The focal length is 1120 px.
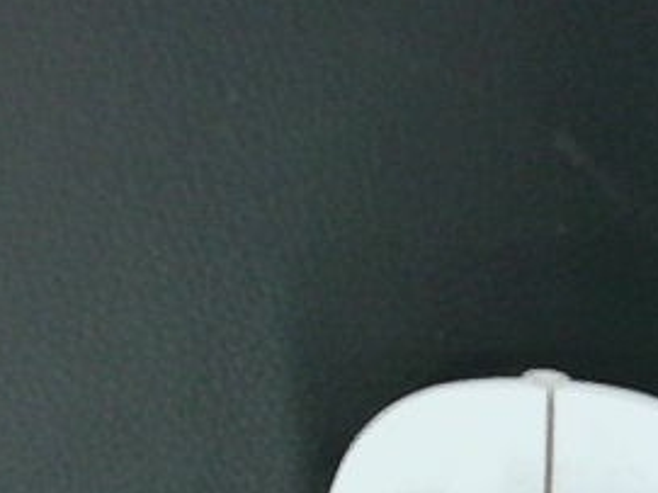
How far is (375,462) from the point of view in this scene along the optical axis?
135mm

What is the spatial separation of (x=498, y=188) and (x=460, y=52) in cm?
1.7

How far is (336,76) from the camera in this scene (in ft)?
0.462

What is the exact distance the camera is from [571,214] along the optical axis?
0.141 meters

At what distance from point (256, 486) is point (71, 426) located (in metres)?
0.026

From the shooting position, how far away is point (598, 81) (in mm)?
138

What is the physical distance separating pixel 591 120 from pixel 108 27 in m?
0.060

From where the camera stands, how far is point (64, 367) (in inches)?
6.01

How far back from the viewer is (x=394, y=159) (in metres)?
0.142

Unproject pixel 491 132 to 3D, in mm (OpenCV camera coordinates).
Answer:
(20, -14, 140)

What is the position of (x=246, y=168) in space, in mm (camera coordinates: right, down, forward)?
(-10, -10, 144)

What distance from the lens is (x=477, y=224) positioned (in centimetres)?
14.3

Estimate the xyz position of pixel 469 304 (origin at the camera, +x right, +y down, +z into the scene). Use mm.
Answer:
(18, 8, 146)

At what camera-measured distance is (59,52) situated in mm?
144

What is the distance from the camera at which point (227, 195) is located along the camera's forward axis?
0.146 m

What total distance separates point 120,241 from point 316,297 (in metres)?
0.026

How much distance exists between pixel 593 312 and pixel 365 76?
42 mm
